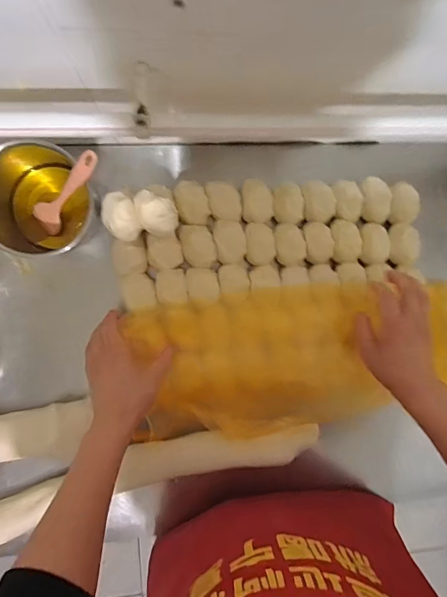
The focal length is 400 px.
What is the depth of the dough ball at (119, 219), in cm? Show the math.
Edges: (121, 191), (121, 240)
Physical size across the view ≈ 6.4 cm
Size in the image = 240 − 191 = 49 px
Depth = focal length × physical size / size in the image = 400 × 6.4 / 49 = 52.2 cm
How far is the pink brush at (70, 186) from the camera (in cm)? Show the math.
Edges: (92, 150), (46, 230)
Physical size across the view ≈ 11.5 cm
Size in the image = √((92 − 46)² + (230 − 150)²) = 92 px
Depth = focal length × physical size / size in the image = 400 × 11.5 / 92 = 50.0 cm
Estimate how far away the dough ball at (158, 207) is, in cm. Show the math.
Edges: (150, 187), (163, 236)
Physical size across the view ≈ 6.7 cm
Size in the image = √((163 − 150)² + (236 − 187)²) = 51 px
Depth = focal length × physical size / size in the image = 400 × 6.7 / 51 = 52.5 cm
